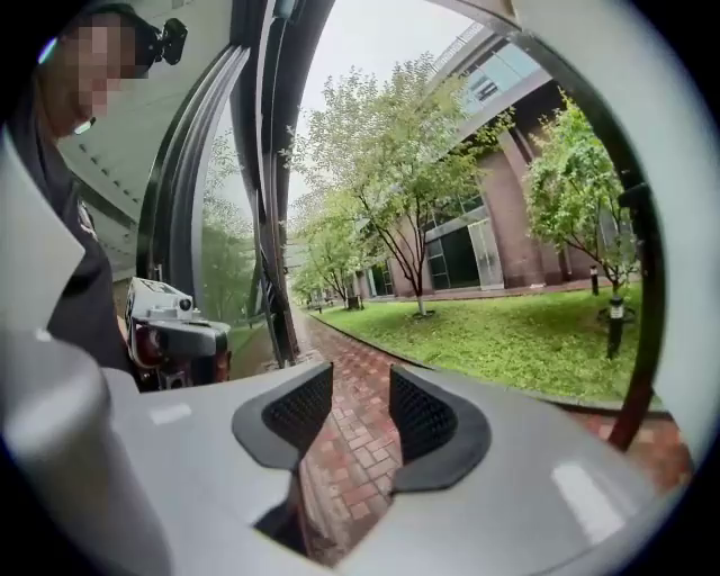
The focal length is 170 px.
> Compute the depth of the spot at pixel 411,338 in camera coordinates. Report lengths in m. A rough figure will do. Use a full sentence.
The distance between the lens and the spot at pixel 411,338 is 2.87 metres.
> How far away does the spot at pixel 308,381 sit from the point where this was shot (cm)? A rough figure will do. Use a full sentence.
The z-distance from the camera to the spot at pixel 308,381 is 8 centimetres.
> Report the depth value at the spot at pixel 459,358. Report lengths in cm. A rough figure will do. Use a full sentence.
In camera coordinates, the spot at pixel 459,358 has a depth of 178 centimetres.
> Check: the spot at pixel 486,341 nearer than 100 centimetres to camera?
nope
